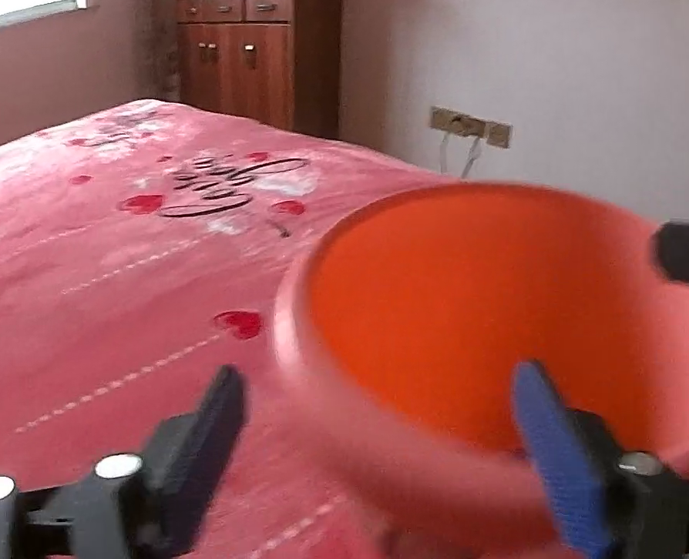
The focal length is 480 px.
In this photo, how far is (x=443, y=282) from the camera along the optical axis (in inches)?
11.32

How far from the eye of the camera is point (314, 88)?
186.3 centimetres

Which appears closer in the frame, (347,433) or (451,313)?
(347,433)

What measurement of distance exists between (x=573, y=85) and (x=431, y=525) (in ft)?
5.294

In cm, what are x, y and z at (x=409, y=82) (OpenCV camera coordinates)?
(25.2, -78.4, 175.1)

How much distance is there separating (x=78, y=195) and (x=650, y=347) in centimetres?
93.1

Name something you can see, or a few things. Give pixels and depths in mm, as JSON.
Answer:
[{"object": "orange-pink plastic bin", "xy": [464, 332], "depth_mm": 302}, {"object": "pink bedspread", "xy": [1, 286], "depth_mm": 565}, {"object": "wooden cabinet", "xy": [263, 55], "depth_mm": 1779}]

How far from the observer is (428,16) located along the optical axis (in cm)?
156.2

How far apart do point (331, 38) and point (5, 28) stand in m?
1.649

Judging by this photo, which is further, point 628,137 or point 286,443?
point 628,137

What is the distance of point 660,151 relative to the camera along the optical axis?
1265 millimetres

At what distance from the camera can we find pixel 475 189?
27.9 centimetres

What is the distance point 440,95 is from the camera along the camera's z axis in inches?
66.94

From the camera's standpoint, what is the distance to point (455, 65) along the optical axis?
1.597 meters

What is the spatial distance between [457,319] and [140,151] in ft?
3.166

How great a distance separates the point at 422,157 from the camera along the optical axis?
6.164 feet

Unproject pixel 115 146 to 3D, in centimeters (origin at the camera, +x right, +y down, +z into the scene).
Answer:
(-58.4, -32.4, 106.1)

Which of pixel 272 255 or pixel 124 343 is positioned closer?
pixel 124 343
